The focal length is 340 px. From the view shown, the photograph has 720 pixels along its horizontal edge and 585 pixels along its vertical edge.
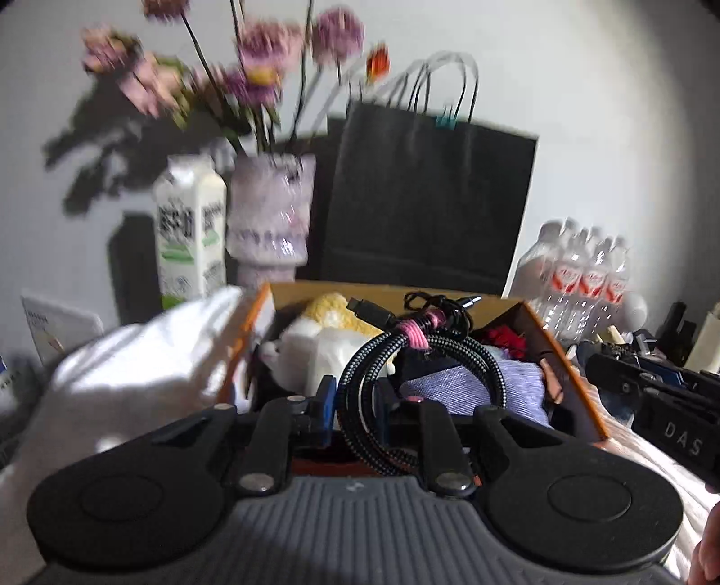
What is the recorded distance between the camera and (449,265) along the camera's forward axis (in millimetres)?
440

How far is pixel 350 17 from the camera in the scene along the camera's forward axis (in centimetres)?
26.7

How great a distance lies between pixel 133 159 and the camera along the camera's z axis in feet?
1.67

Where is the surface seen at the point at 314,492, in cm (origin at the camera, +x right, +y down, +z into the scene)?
(-0.8, 3.7, 5.7)

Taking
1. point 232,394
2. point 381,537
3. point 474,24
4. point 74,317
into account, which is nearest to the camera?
point 381,537

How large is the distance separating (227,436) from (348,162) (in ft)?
1.26

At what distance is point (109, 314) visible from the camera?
0.67 meters

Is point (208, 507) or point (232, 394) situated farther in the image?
point (232, 394)

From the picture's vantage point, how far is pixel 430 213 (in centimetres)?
42.1

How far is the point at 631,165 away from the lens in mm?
436

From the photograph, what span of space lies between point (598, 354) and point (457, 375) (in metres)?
0.15

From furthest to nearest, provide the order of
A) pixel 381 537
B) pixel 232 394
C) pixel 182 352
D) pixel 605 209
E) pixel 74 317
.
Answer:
pixel 74 317 > pixel 605 209 > pixel 182 352 > pixel 232 394 > pixel 381 537

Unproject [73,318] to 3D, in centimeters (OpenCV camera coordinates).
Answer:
(-76.9, 4.8, 67.1)

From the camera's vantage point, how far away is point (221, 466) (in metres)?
0.07

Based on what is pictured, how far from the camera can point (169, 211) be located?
0.37 meters

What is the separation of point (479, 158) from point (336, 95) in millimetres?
239

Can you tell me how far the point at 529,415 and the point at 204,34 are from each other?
70.7 cm

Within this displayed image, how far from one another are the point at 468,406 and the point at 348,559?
0.844 ft

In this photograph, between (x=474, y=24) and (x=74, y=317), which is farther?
(x=74, y=317)

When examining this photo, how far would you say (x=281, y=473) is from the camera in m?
0.06

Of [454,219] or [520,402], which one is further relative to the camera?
[454,219]

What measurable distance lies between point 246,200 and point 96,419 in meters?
0.32

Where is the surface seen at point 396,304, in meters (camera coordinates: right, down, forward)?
(0.047, 0.004, 0.398)
